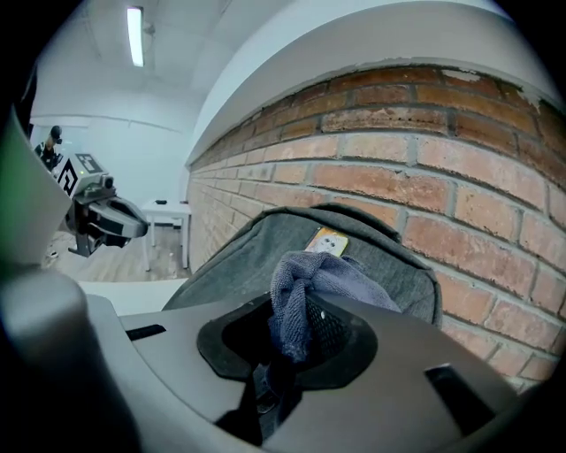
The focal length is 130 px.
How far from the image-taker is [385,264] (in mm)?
110

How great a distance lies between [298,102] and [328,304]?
1.453ft

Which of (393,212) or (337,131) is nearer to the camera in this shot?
(393,212)

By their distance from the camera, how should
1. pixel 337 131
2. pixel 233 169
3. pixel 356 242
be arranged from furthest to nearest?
pixel 233 169 → pixel 337 131 → pixel 356 242

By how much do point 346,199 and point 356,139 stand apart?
0.357ft

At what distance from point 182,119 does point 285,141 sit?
3.568 m

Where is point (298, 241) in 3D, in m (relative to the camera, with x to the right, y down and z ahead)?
(0.012, 0.022, 0.175)

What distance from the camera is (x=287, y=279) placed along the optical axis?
95 mm

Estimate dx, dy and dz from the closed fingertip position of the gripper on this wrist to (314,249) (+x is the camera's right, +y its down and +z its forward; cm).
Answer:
(3.6, -2.5, 4.2)

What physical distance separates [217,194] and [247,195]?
34.5 centimetres

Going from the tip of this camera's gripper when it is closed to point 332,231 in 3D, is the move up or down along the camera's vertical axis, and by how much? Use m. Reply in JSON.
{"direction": "up", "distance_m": 0.046}

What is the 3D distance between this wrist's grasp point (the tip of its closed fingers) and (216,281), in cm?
10.9

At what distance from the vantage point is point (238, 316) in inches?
2.46

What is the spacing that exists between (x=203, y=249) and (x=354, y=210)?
0.982 meters

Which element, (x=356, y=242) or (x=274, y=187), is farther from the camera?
(x=274, y=187)

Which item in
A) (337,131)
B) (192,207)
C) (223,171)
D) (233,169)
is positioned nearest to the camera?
(337,131)

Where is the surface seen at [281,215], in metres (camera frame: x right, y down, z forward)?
(-0.012, -0.016, 0.216)

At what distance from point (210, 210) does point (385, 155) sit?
34.72 inches

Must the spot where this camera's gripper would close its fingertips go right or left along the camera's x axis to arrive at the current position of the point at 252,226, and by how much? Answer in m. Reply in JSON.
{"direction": "left", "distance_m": 0.058}

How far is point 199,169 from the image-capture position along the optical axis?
1308 mm

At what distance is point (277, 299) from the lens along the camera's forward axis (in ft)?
0.285

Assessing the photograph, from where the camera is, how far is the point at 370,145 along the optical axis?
6.97 inches

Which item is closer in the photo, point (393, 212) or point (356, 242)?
point (356, 242)

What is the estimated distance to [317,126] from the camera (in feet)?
0.812

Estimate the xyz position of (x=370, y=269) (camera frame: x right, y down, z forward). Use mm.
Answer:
(85, 46, 123)

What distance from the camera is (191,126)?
2183mm

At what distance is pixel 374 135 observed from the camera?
0.562ft
